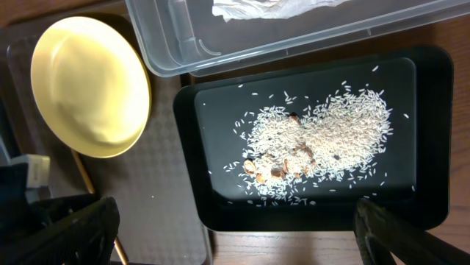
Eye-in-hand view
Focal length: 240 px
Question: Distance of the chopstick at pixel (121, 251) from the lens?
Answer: about 40.7 centimetres

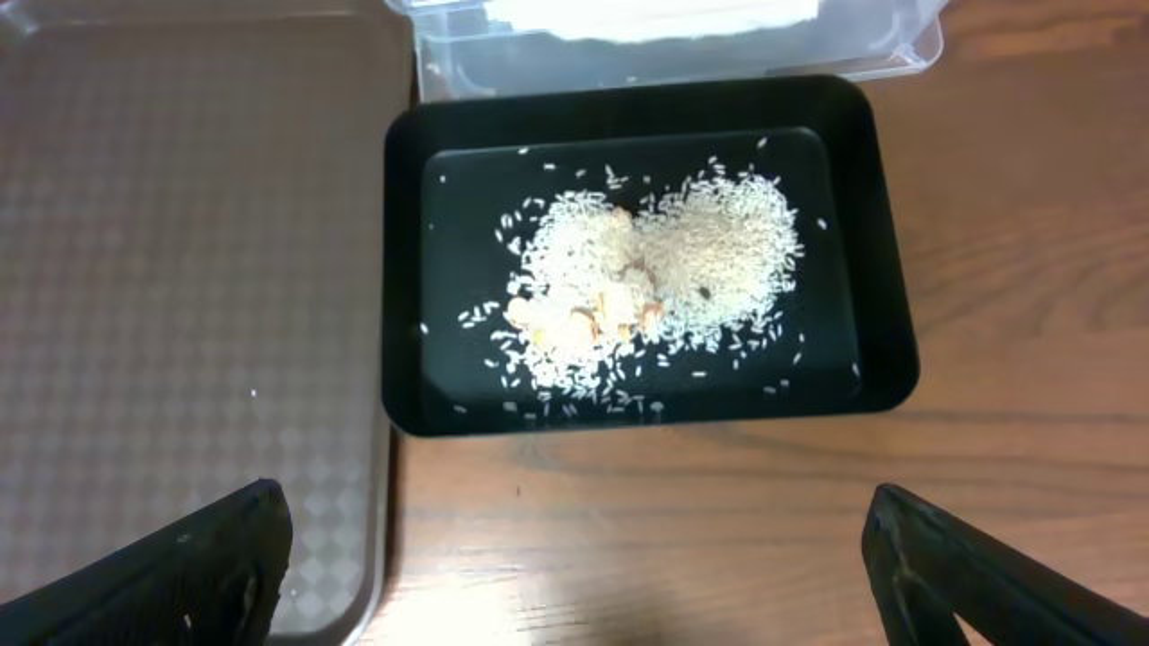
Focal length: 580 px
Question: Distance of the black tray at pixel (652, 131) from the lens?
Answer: about 35.5 centimetres

